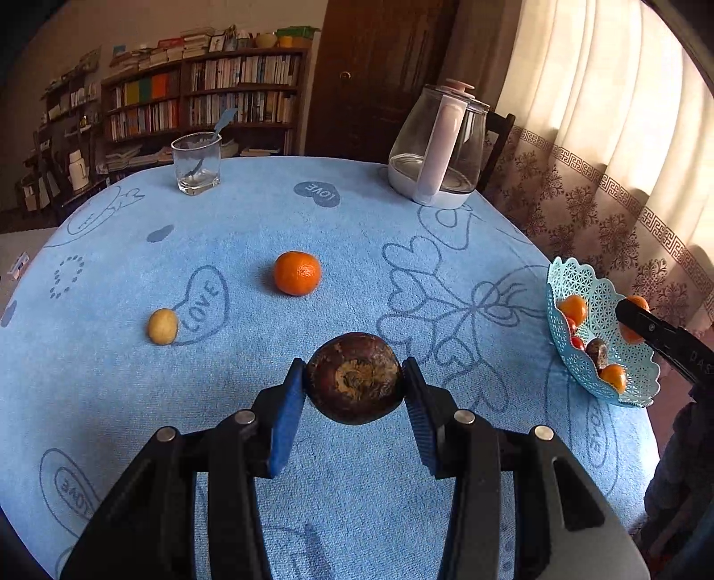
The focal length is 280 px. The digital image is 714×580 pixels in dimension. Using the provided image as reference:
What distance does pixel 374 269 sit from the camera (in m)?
0.264

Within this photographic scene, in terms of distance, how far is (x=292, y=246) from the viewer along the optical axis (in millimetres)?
267

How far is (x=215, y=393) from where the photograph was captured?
6.09 inches

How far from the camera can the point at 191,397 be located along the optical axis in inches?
5.81

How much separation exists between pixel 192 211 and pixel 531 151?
3.843 ft

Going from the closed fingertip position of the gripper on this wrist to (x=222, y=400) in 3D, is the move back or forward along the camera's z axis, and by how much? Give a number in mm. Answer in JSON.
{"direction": "forward", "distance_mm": 22}

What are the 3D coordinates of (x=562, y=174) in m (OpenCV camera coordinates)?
(0.695, -0.399, 0.657)

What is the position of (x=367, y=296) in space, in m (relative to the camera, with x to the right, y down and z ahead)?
(0.011, 0.002, 0.240)

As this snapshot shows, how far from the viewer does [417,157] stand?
1.408ft

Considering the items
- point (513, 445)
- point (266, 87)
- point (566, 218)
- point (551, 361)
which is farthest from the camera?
point (266, 87)

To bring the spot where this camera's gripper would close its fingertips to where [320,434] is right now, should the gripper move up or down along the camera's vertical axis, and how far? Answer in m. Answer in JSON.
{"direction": "down", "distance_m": 0.051}

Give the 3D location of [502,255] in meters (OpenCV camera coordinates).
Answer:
(0.203, -0.053, 0.335)

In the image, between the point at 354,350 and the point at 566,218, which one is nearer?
the point at 354,350

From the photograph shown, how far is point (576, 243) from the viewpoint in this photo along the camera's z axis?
0.629 metres

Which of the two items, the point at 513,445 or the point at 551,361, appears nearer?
the point at 513,445

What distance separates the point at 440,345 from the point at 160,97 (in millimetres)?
2203

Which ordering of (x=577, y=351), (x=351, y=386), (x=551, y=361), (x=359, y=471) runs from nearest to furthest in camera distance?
(x=351, y=386), (x=359, y=471), (x=577, y=351), (x=551, y=361)

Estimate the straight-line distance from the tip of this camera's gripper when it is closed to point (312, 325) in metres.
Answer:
0.086

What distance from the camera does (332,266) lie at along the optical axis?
257 millimetres

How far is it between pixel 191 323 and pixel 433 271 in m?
0.233

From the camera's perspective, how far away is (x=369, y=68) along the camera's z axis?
54.17 inches

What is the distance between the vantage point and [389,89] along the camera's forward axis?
1.496 metres

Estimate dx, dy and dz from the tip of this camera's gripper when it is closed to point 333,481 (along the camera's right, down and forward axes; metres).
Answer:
(-0.012, 0.074, 0.001)

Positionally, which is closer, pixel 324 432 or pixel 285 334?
pixel 324 432

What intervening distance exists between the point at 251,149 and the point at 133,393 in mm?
1932

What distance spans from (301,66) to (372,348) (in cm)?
182.3

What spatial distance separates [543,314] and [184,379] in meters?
0.359
